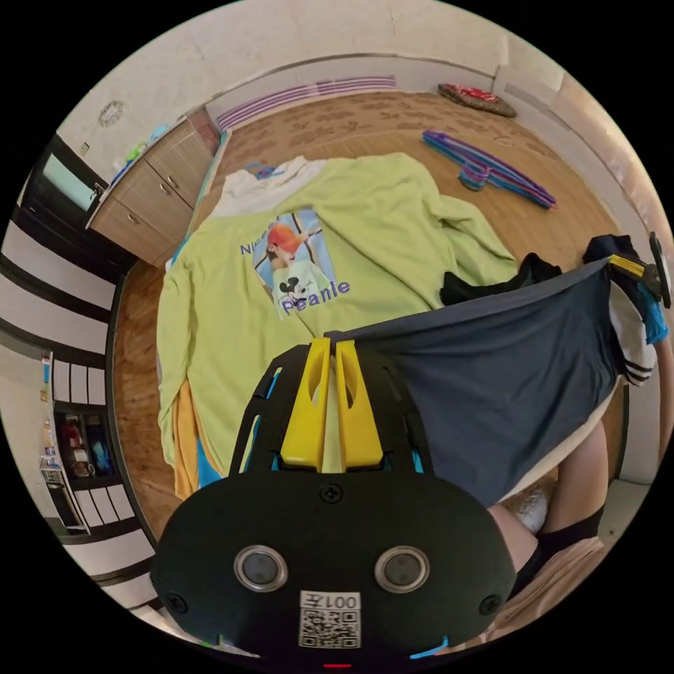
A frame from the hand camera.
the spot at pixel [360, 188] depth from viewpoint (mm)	257
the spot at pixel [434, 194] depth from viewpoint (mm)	282
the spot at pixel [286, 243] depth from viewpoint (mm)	283
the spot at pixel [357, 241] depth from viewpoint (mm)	255
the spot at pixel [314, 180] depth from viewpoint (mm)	324
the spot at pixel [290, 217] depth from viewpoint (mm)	285
